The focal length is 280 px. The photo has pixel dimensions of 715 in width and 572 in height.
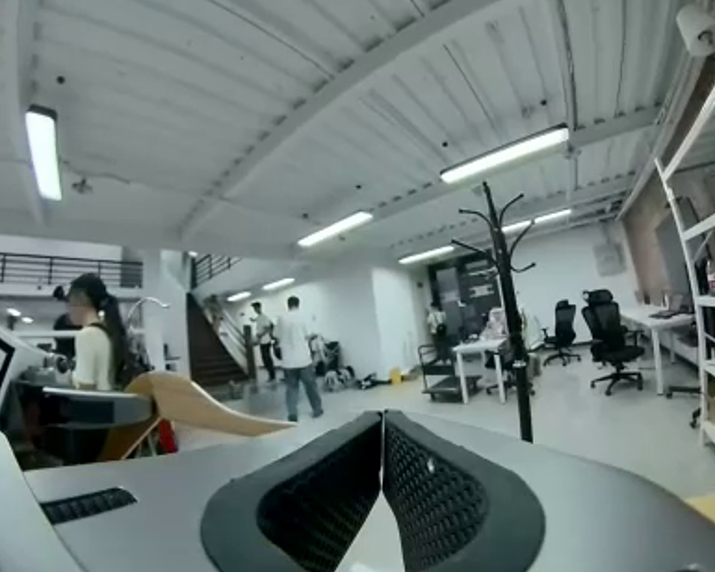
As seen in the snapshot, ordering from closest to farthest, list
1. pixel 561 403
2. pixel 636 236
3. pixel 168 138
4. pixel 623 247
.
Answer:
1. pixel 168 138
2. pixel 561 403
3. pixel 636 236
4. pixel 623 247

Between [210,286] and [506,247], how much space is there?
18.936ft

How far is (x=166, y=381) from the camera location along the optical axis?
0.23m

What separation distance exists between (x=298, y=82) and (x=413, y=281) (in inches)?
179.85

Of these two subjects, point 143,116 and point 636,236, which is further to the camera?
point 636,236

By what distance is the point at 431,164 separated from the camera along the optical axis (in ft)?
9.72

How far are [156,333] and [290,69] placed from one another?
3.59m

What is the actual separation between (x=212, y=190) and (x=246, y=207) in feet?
1.55

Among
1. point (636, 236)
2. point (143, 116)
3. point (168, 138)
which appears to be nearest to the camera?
point (143, 116)

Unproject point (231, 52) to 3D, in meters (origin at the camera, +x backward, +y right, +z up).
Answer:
(-1.368, -0.812, 1.438)

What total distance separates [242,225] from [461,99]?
10.881 feet

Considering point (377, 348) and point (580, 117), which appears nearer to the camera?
point (580, 117)

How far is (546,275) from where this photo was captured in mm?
4987

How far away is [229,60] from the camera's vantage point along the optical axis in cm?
142.1

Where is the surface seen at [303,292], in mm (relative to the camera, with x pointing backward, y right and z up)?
(-6238, -1207, -148)

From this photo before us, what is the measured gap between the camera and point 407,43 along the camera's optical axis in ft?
4.23

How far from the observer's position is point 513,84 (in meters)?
1.73

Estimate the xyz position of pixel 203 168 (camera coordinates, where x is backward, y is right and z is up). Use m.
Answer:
(-2.541, -1.576, 1.180)

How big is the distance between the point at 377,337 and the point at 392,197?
269.1cm

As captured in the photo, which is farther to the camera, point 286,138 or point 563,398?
point 563,398

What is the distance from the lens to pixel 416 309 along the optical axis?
19.383 feet

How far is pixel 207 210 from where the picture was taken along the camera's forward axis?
310.0 cm

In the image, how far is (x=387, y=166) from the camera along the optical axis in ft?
9.72
